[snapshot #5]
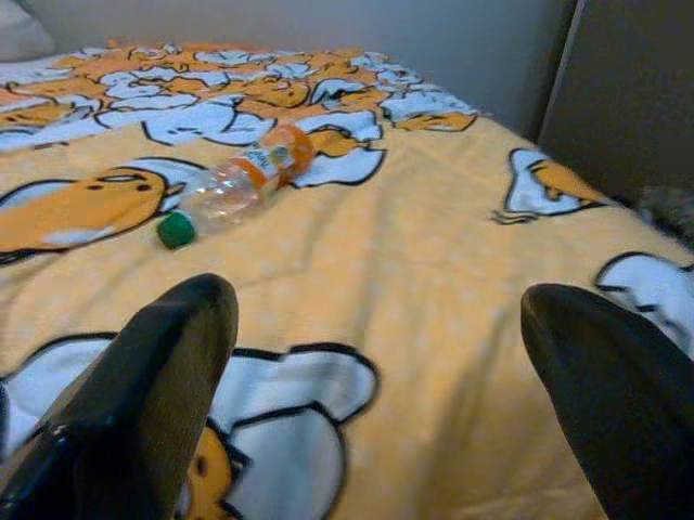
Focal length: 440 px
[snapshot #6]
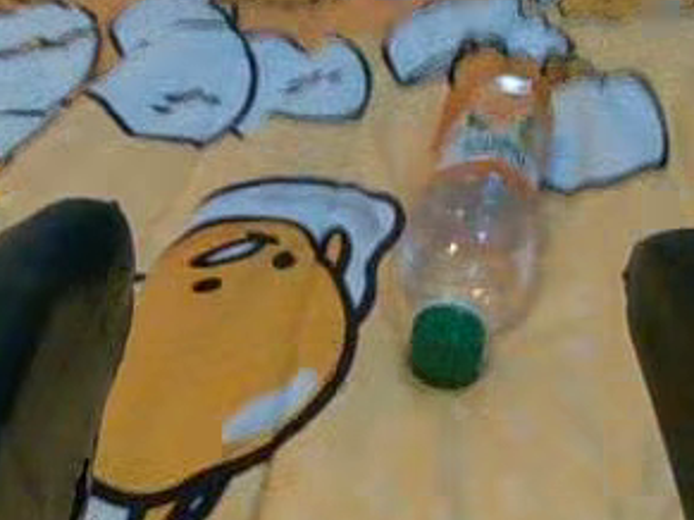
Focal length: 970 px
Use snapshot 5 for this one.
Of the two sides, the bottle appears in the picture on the left.
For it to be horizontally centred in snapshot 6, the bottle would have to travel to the left.
